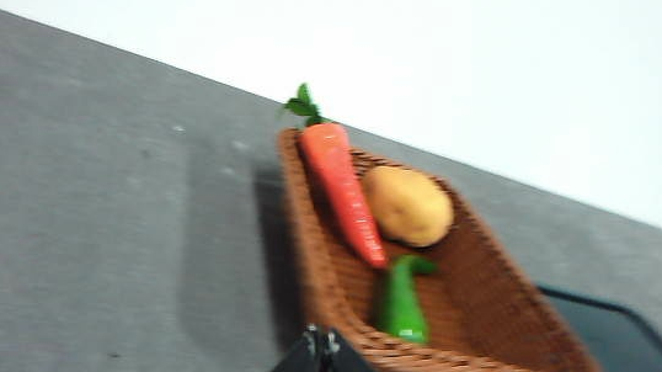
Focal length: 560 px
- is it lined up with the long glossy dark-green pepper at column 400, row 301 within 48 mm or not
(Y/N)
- N
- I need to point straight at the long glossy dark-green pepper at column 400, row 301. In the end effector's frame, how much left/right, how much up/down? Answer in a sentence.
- Aligning the claw with the long glossy dark-green pepper at column 400, row 301 in the gripper frame takes 0.051 m to the right and 0.099 m down.
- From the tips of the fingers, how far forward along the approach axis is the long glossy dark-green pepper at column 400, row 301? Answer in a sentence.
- Along the tool axis, the long glossy dark-green pepper at column 400, row 301 sits beyond the tool tip by 0.217 m.
